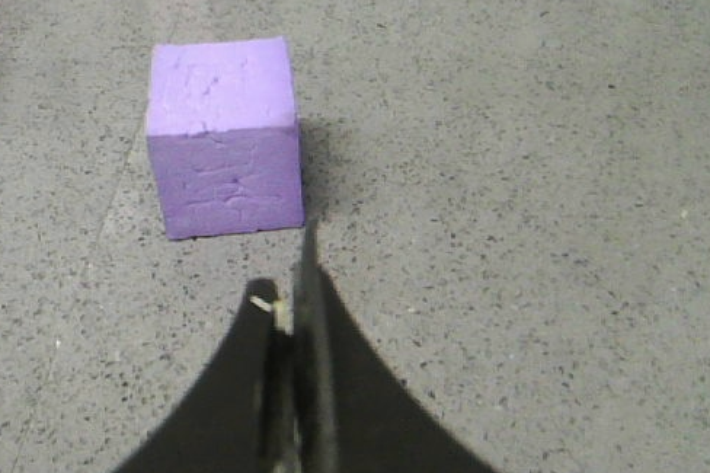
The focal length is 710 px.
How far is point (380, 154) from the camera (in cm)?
33.7
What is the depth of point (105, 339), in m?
0.271
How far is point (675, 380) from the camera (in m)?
0.246
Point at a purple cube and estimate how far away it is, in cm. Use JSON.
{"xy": [226, 137], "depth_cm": 27.1}
